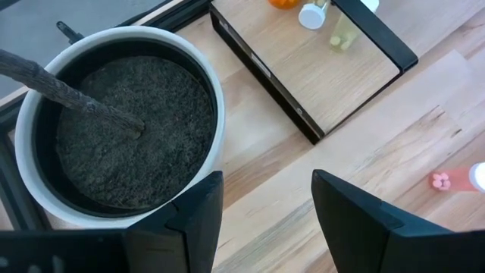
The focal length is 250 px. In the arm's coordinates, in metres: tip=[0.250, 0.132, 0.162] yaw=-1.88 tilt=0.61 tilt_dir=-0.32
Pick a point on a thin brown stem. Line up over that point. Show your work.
Thin brown stem: at (64, 92)
Where the gripper would land: (253, 195)
Error right in the picture ≈ -0.089 m
Error up in the picture ≈ 0.038 m
Picture right, in the arm's axes = (cos(yaw), sin(yaw)) = (cos(-1.88), sin(-1.88)) = (-0.304, -0.953)
Picture up, in the arm's axes = (-sin(yaw), cos(yaw)) = (0.953, -0.304)
Move = error right * picture right + error up * picture up = -0.089 * (-0.304, -0.953) + 0.038 * (0.953, -0.304) = (0.063, 0.073) m
New position = tip + move = (0.250, 0.132) + (0.063, 0.073) = (0.313, 0.205) m
Distance to move = sqrt(0.063^2 + 0.073^2) = 0.096 m
Lined up before moving (within 0.02 m)? 0.096 >= 0.02, so no
